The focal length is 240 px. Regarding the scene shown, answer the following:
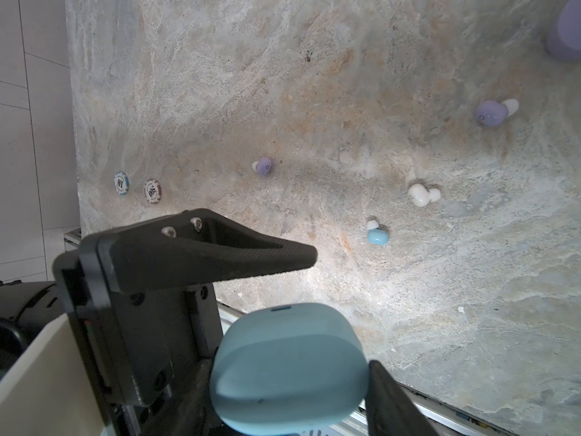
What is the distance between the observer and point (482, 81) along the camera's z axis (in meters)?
0.23

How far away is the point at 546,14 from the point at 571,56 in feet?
0.13

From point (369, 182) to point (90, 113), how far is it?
1.796 feet

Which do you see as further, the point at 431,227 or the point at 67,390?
the point at 431,227

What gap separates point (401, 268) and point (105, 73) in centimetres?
57.2

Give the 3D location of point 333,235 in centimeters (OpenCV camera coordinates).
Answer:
(5.1, 2.2, 29.4)

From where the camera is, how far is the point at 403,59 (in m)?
0.25

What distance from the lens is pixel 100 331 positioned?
0.10m

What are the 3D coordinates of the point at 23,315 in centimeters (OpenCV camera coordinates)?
(-14.2, 4.8, 12.2)

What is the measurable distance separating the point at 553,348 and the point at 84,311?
350 millimetres

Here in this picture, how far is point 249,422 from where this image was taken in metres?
0.08

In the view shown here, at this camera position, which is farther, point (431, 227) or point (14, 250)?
point (14, 250)

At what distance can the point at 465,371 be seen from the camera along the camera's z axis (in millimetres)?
246

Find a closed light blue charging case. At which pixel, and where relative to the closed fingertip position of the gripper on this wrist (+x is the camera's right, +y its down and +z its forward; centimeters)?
(288,362), offset (0.3, -1.0, -0.9)

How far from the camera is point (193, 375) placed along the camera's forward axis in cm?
8.1

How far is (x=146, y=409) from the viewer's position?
105mm

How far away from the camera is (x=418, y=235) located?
0.839 ft

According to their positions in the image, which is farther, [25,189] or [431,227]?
[25,189]
